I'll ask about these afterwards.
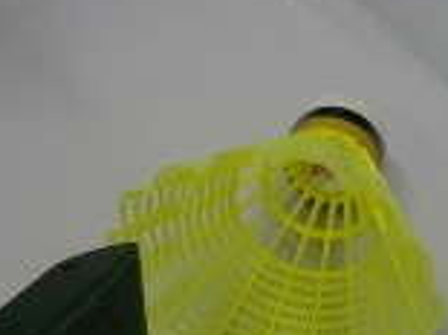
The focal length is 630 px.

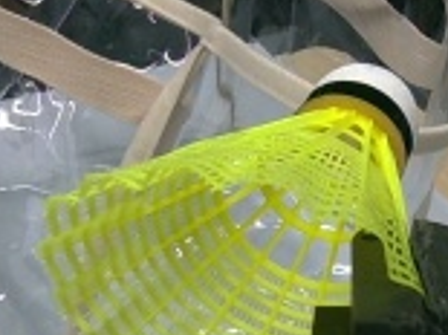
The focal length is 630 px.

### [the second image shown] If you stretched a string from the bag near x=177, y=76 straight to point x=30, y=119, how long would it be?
21.3 cm or so.

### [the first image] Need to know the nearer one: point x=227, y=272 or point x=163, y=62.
The closer one is point x=227, y=272.

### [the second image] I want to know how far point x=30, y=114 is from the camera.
Looks like 44.4 cm.

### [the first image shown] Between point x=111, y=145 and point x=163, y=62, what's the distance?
~4.0 cm

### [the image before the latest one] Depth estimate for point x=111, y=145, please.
Roughly 19.6 cm.

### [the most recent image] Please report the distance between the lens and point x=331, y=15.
Somewhere near 38.5 cm.

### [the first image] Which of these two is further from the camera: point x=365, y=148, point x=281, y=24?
Point x=281, y=24, I'd say.

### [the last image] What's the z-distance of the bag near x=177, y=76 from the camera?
The depth is 26.0 cm.

